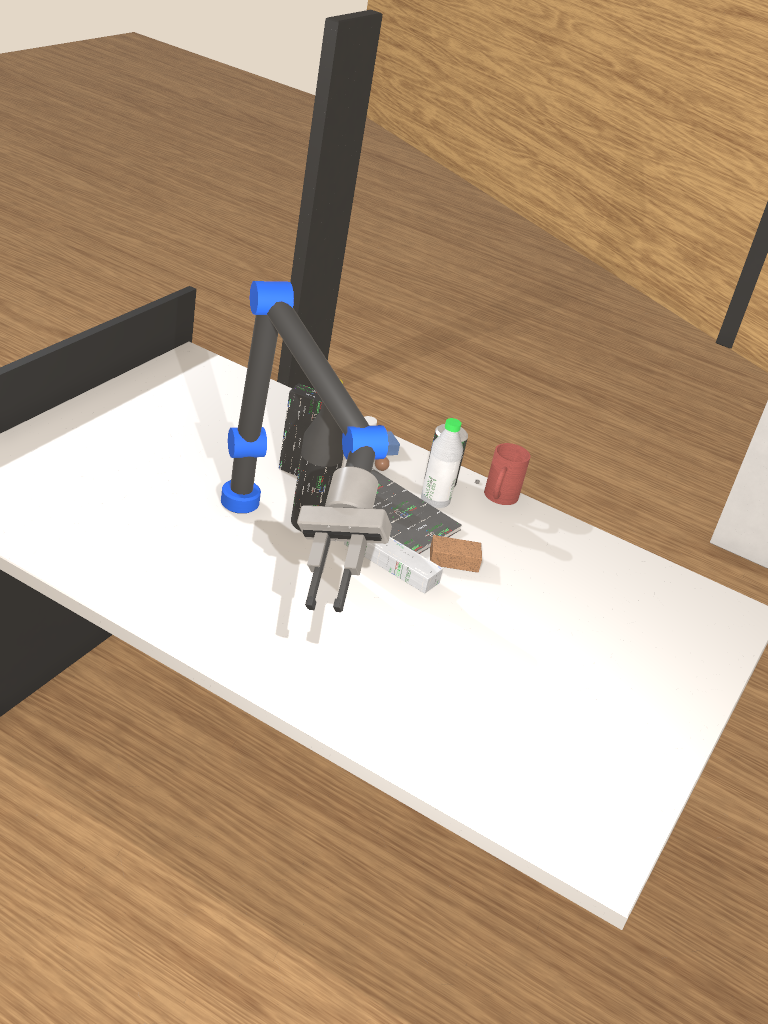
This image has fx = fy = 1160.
less depth (the surface at <353, 377> vs the bottle at <443, 466>):
the bottle at <443, 466>
the mug at <507, 474> camera range:
2.29 m
range to the surface at <514, 457>:
2.35 m
camera-to-box at <404, 564> distance:
2.06 m
depth to the surface at <492, 470>:
2.32 m
